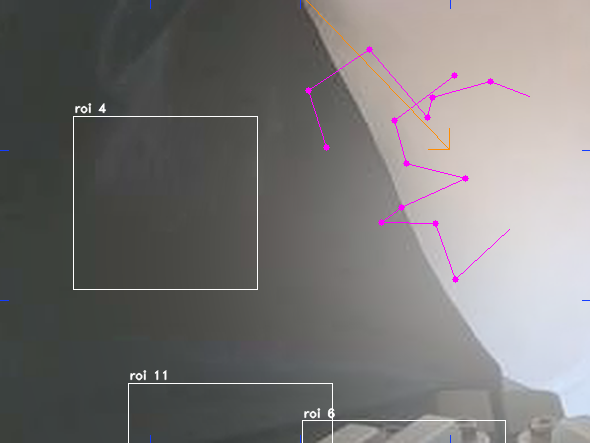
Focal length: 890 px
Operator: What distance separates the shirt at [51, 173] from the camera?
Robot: 14.3 inches
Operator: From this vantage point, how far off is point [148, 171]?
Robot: 13.4 inches
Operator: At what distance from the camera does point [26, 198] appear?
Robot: 14.1 inches
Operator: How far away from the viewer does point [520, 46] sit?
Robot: 12.9 inches
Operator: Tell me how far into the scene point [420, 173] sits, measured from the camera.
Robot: 12.6 inches
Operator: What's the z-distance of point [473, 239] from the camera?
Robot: 11.7 inches
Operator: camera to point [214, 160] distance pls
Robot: 13.1 inches
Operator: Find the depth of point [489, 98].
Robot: 12.7 inches
